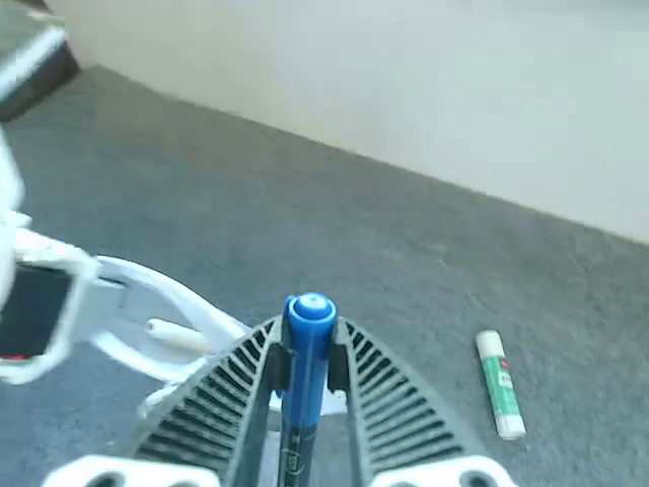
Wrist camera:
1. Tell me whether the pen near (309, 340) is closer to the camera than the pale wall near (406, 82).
Yes
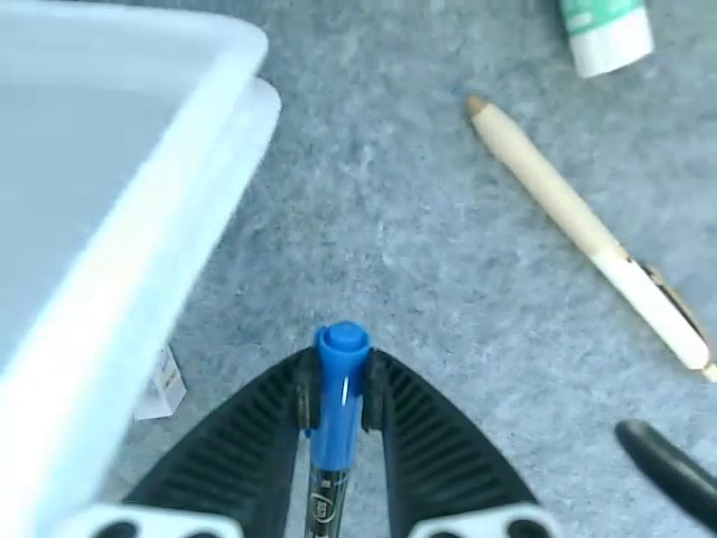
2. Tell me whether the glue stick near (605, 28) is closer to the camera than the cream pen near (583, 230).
Yes
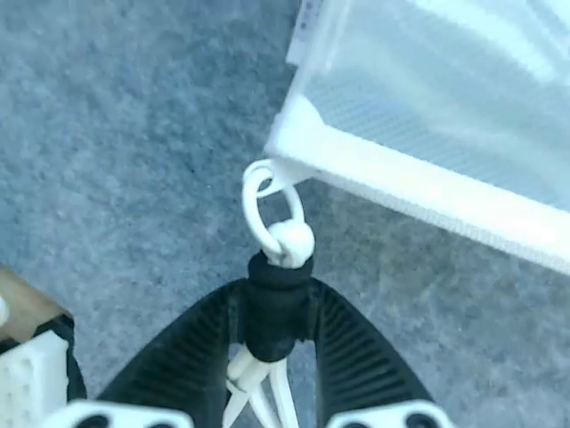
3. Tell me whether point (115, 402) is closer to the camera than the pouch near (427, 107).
Yes
